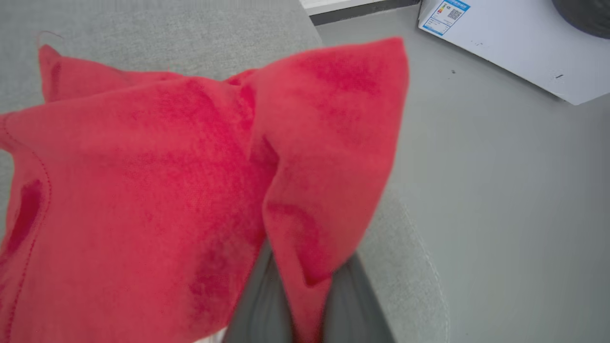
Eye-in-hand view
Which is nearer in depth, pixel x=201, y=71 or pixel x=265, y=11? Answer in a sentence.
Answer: Out of pixel x=201, y=71 and pixel x=265, y=11, closest to the camera is pixel x=201, y=71.
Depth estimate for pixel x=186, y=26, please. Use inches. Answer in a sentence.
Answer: The scene depth at pixel x=186, y=26 is 7.1 in.
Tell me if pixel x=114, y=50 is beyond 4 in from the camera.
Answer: Yes.
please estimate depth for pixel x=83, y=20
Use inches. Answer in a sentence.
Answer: From the lens, pixel x=83, y=20 is about 6.4 in away.
